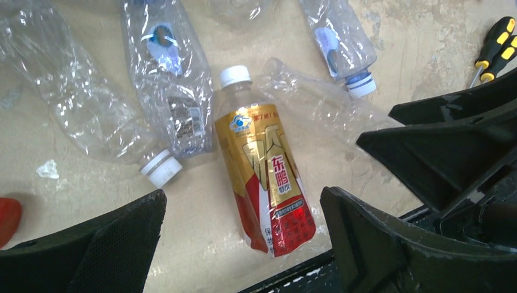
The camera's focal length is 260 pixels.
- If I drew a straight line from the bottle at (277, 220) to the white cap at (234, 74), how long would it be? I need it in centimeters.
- 14.2 cm.
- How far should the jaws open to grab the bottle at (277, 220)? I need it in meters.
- 0.063 m.
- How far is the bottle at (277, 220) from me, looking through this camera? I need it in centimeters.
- 23.4 cm.
